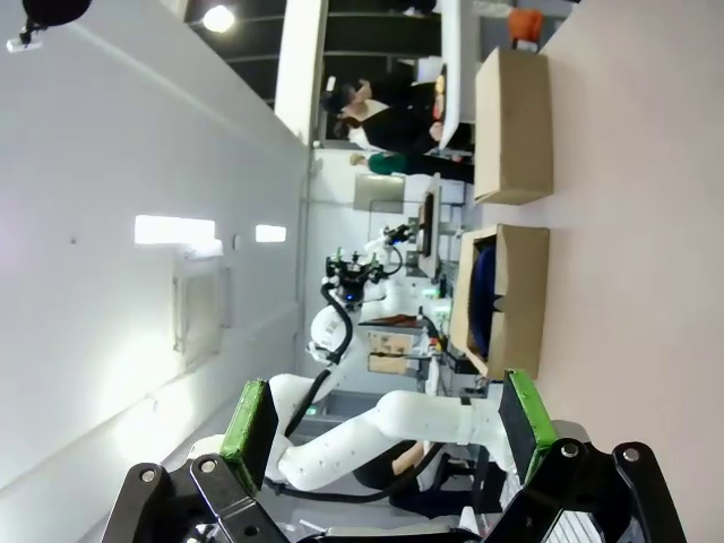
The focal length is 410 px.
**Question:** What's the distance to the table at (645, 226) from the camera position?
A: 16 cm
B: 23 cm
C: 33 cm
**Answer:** C

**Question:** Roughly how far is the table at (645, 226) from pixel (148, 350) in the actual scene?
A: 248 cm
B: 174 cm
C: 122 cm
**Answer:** A

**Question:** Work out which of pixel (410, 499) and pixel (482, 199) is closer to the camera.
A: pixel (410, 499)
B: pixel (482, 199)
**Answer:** B

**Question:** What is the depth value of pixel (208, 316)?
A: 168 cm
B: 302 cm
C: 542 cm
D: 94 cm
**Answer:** B

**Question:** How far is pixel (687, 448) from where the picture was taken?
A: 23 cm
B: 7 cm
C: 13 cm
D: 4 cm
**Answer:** A

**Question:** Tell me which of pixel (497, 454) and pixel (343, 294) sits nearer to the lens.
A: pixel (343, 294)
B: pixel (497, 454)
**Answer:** B

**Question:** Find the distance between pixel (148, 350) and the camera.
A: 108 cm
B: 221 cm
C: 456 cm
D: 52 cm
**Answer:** B

